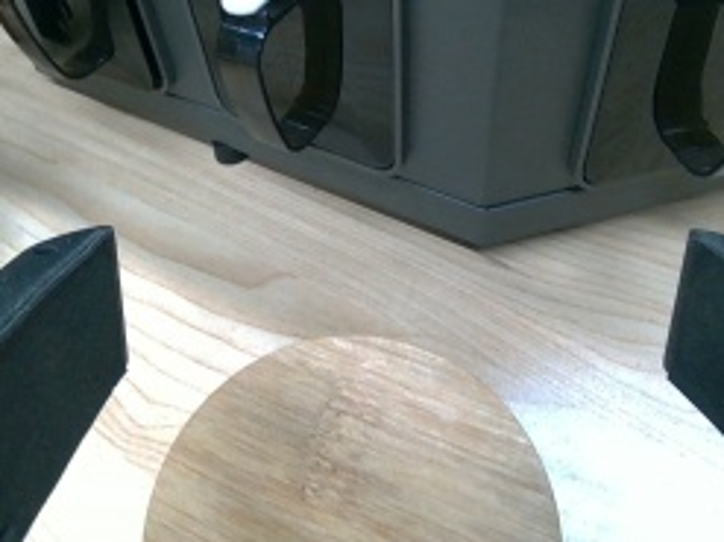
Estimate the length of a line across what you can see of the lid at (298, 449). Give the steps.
Real span ≈ 6.3 cm
Endpoints: (171, 449), (534, 449)
Span in pixels = 534 − 171 = 363 px
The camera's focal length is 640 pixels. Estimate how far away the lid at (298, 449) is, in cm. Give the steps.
Depth = focal length × real span ÷ span in pixels = 640 × 6.3 ÷ 363 = 11.1 cm
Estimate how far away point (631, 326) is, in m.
0.217
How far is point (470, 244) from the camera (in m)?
0.246
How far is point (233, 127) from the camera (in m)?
0.267
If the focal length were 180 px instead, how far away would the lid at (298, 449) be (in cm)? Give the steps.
Depth = focal length × real span ÷ span in pixels = 180 × 6.3 ÷ 363 = 3.1 cm
